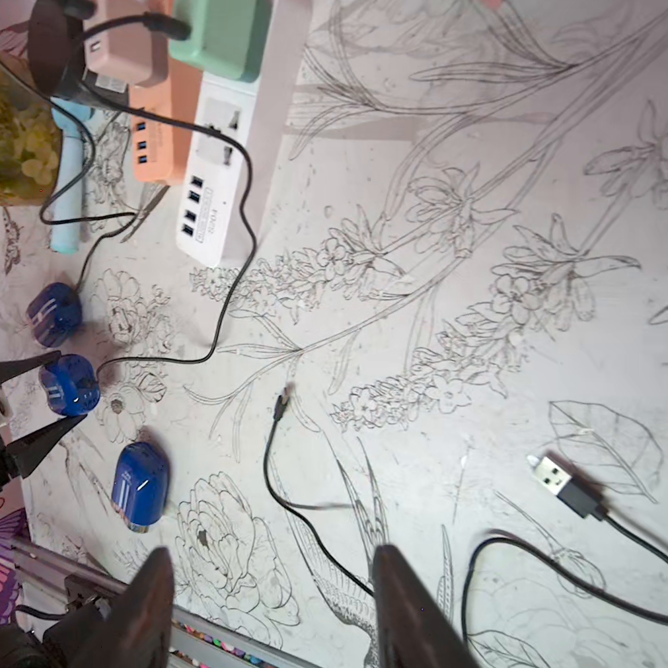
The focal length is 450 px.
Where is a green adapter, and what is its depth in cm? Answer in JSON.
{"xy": [219, 4], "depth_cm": 21.4}
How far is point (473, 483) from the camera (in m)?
0.233
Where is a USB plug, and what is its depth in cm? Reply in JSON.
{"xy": [584, 499], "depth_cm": 19.5}
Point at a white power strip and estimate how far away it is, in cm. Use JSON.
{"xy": [240, 108], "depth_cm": 26.3}
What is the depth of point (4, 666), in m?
0.412
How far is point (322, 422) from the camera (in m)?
0.291
